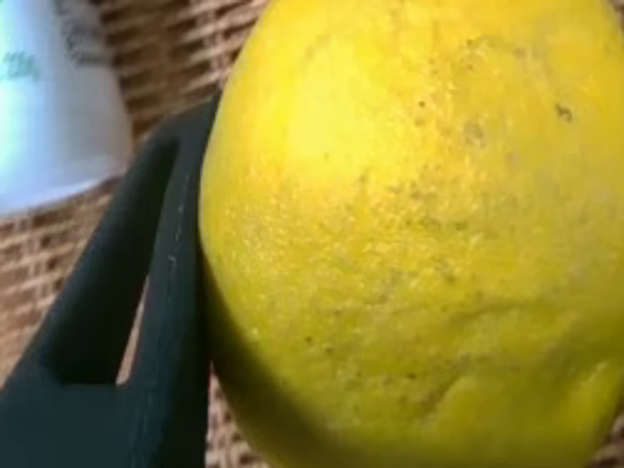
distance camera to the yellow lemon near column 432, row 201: 8 cm
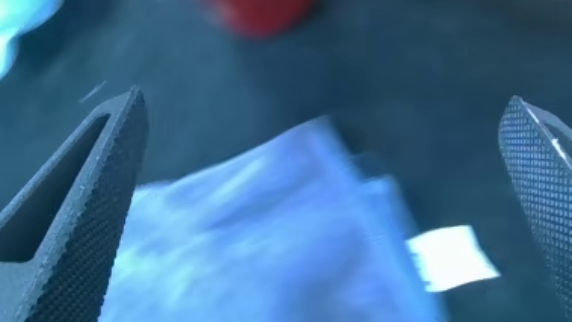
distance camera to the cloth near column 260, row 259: 23 cm
